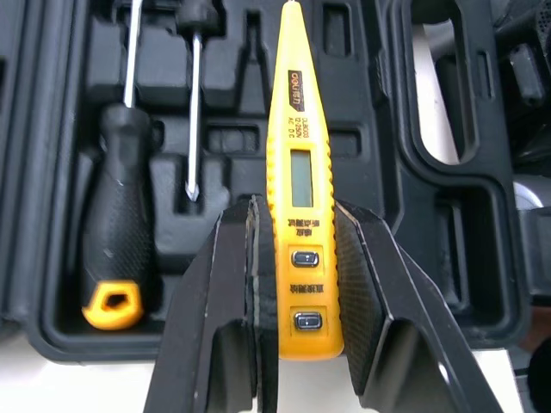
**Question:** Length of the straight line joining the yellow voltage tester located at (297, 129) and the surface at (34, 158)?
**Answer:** About 0.11 m.

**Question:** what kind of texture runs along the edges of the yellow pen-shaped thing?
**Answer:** small ridges

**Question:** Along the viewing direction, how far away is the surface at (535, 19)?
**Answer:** About 0.15 m.

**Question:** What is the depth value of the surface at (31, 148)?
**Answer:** About 0.13 m.

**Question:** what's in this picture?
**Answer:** a gripper holds a yellow pen-shaped tester above a black molded tool case with screwdrivers in it.

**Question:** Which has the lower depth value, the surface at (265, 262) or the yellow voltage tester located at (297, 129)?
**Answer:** The surface at (265, 262).

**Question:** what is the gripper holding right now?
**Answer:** a yellow voltage tester pen

